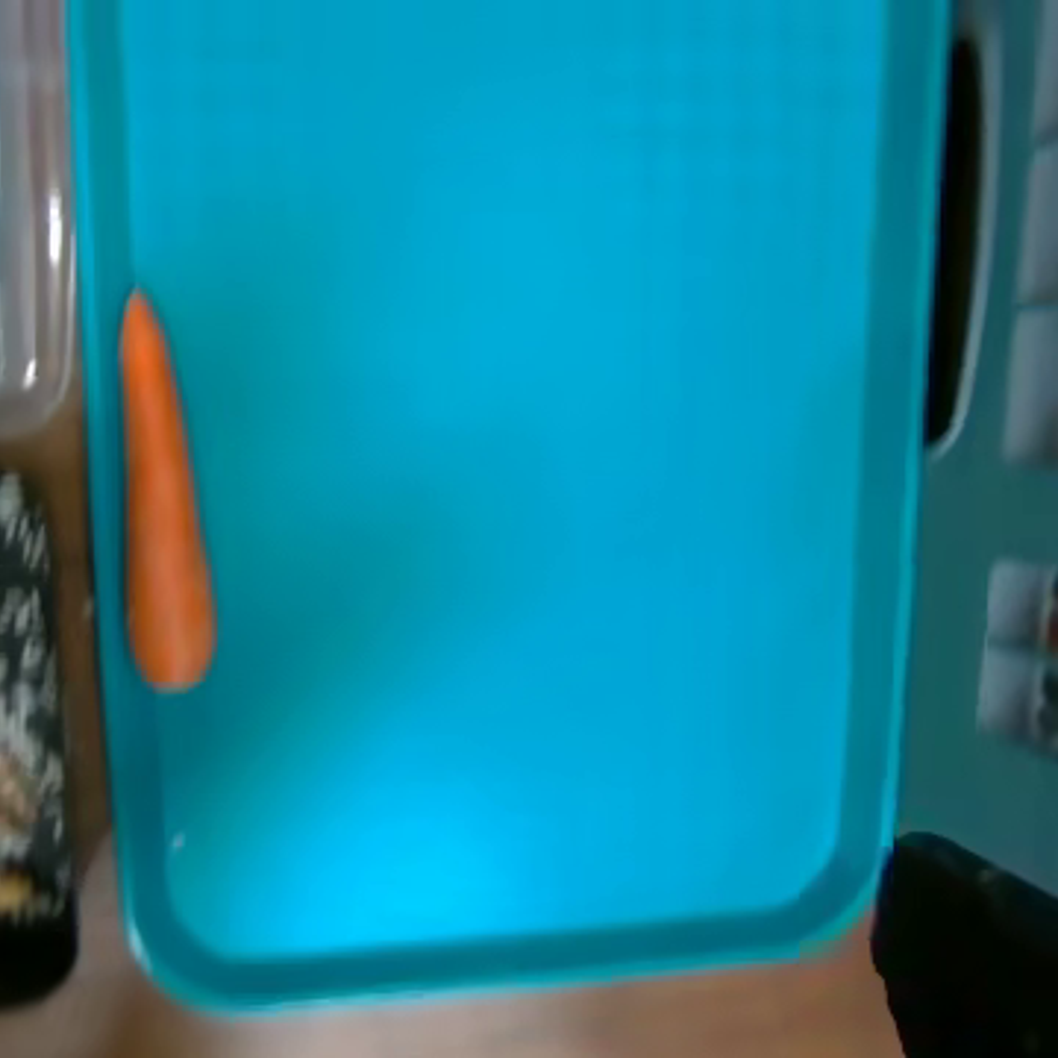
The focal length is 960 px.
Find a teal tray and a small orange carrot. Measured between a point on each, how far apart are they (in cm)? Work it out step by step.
Teal tray: pixel (518, 233), depth ≈ 34.1 cm
Small orange carrot: pixel (166, 559), depth ≈ 31.6 cm
Gap across the image ≈ 16.6 cm
Depth gap = 34.1 − 31.6 = 2.5 cm
Total distance = √(gap across the image² + depth gap²) = √(16.6² + 2.5²) = 16.8 cm
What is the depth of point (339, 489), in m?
0.344
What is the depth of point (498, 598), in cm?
35.9
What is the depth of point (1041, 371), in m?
0.317
